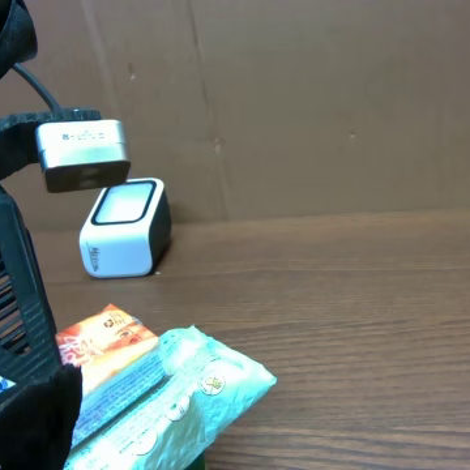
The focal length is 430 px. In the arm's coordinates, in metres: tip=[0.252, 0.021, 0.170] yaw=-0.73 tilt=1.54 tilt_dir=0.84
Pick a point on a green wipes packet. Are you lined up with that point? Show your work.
Green wipes packet: pixel (159, 435)
Where the gripper would land, going straight down: below the image
Error right in the image: about -0.062 m
Error up in the image: about 0.052 m
Image right, in the arm's axes = (cos(yaw), sin(yaw)) = (cos(-0.73), sin(-0.73)) = (0.745, -0.667)
Image up, in the arm's axes = (-sin(yaw), cos(yaw)) = (0.667, 0.745)
Move = error right * image right + error up * image up = -0.062 * (0.745, -0.667) + 0.052 * (0.667, 0.745) = (-0.012, 0.080) m
Goal = tip + move = (0.252, 0.021) + (-0.012, 0.080) = (0.240, 0.101) m
Length of the move = sqrt((-0.012)^2 + 0.080^2) = 0.081 m
Lined up (within 0.02 m)? 0.081 >= 0.02, so no
